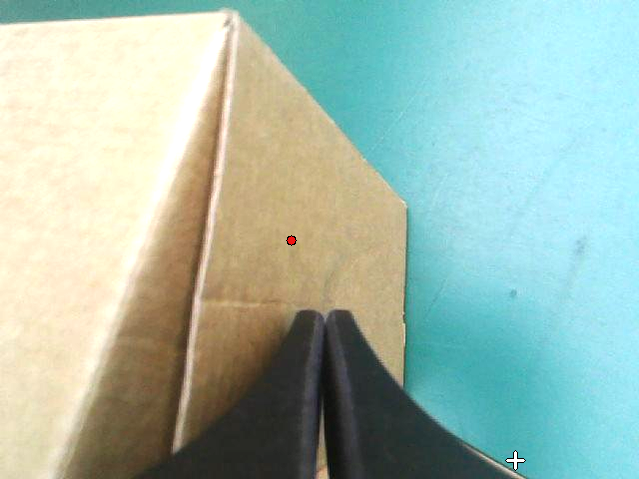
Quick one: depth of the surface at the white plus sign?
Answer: Around 9.2 in.
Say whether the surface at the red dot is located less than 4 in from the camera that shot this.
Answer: Nope.
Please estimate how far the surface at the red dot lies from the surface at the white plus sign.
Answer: Around 7.2 in.
